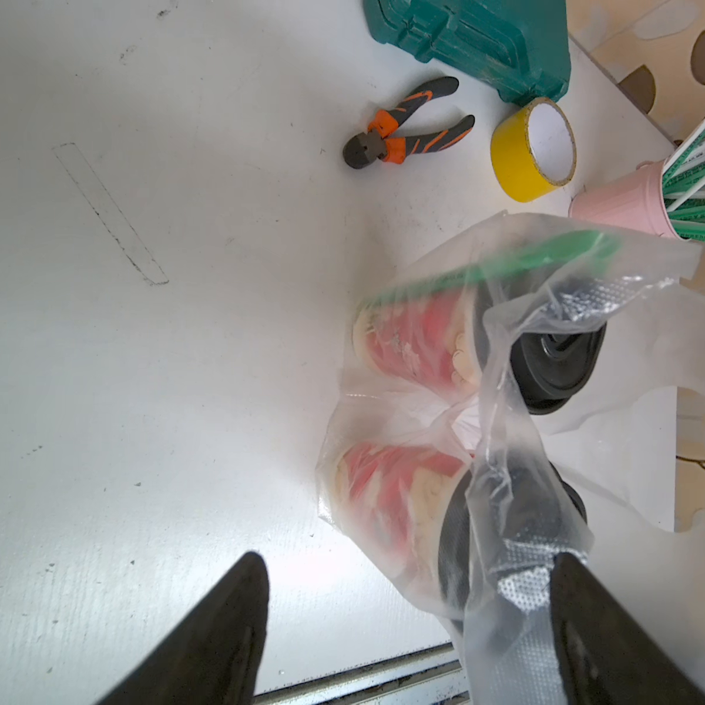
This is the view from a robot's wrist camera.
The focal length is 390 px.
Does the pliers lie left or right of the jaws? left
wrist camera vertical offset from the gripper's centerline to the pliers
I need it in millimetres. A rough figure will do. up by 83
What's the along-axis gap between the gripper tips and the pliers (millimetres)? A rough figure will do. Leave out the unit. 314
